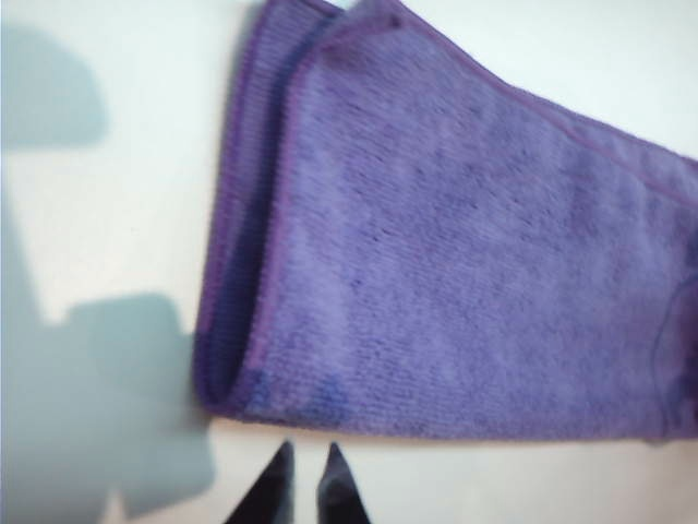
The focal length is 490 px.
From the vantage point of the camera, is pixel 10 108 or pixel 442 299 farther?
pixel 442 299

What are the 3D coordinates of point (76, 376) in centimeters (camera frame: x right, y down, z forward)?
(-7.7, 3.1, 13.6)

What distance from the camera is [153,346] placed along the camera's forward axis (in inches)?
5.75

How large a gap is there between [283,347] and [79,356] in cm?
5.5

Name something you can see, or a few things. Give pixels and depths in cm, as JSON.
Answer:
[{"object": "cloth", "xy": [458, 251], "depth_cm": 19.2}]

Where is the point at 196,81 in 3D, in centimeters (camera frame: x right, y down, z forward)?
(-4.8, -5.4, 14.9)

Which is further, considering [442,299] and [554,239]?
[554,239]

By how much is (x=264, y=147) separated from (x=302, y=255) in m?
0.03

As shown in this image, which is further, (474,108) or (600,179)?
(600,179)

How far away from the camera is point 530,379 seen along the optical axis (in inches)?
8.68

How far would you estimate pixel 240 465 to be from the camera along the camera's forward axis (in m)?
0.16

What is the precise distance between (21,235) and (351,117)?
0.325 ft

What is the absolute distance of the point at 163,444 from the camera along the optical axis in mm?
149

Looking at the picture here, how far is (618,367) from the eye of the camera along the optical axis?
0.26 metres

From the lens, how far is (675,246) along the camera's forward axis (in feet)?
0.91

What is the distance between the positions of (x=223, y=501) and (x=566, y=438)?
16.7 cm

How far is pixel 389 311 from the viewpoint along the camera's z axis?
0.557 feet

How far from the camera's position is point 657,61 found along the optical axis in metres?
0.28
